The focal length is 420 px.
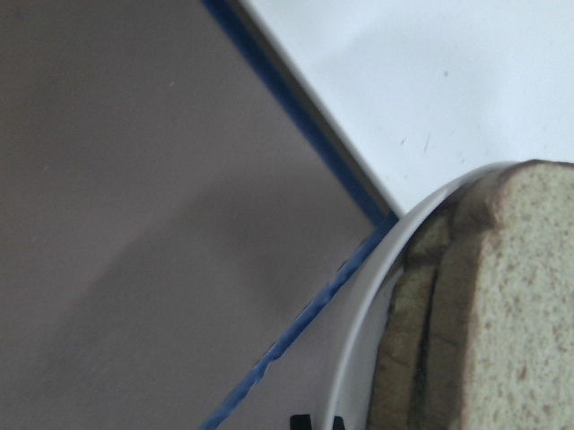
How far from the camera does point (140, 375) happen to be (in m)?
0.214

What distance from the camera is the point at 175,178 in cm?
20.3

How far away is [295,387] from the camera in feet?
0.838

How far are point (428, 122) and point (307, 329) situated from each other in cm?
14.6

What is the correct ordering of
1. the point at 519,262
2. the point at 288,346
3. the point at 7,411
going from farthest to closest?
the point at 288,346 > the point at 7,411 > the point at 519,262

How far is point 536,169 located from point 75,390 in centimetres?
22.4

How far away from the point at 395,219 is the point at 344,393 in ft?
0.427

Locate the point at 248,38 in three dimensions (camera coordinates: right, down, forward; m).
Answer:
(-0.019, -0.088, 0.204)

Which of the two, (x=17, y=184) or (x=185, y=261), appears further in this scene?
(x=185, y=261)

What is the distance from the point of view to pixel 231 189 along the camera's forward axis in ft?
0.706

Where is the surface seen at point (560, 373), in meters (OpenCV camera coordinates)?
(0.097, 0.056, 0.148)

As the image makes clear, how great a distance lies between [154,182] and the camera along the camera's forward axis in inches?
7.85

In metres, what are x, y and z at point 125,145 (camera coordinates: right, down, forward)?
(-0.074, -0.033, 0.191)

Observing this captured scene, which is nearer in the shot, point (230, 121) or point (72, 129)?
point (72, 129)

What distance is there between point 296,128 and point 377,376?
0.425ft

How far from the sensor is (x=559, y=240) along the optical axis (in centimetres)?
15.4

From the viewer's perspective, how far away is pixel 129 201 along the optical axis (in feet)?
0.645

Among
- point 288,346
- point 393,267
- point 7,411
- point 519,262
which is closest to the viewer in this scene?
point 519,262

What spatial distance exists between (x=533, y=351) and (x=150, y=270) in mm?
166

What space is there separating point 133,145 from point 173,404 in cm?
13.8

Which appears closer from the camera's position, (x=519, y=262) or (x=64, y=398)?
(x=519, y=262)

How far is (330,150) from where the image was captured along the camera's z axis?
0.234m

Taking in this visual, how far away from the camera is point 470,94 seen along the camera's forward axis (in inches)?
10.45
